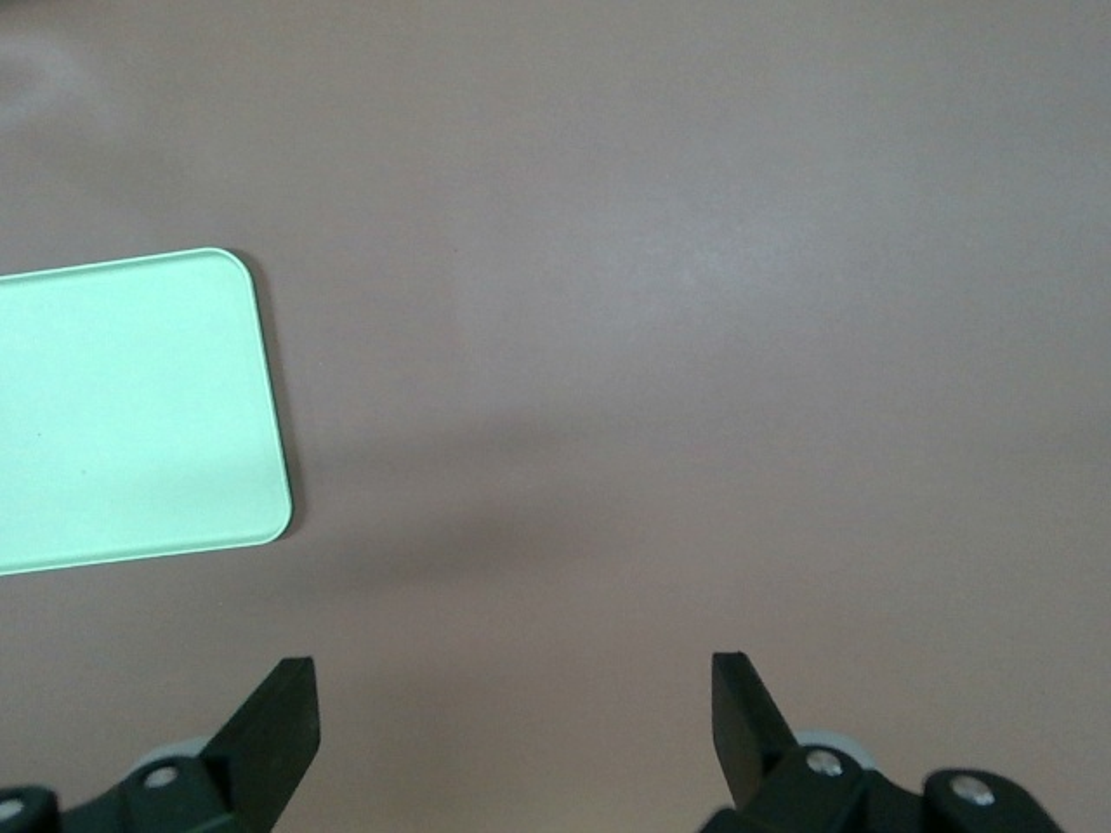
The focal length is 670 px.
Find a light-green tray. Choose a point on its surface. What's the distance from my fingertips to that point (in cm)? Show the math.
Where the fingertips would meet: at (515, 663), depth ≈ 16.4 cm
Light-green tray: at (141, 443), depth ≈ 60.5 cm
Forward = object depth − fingertip depth = 60.5 − 16.4 = 44.1 cm
Right of the fingertips ≈ -36.9 cm
Down from the fingertips ≈ -3.8 cm
Straight-line distance = √(forward² + right² + down²) = √(44.1² + (-36.9)² + (-3.8)²) = 57.6 cm
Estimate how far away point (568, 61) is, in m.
0.55
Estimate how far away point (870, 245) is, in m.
0.56
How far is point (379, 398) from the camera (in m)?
0.59
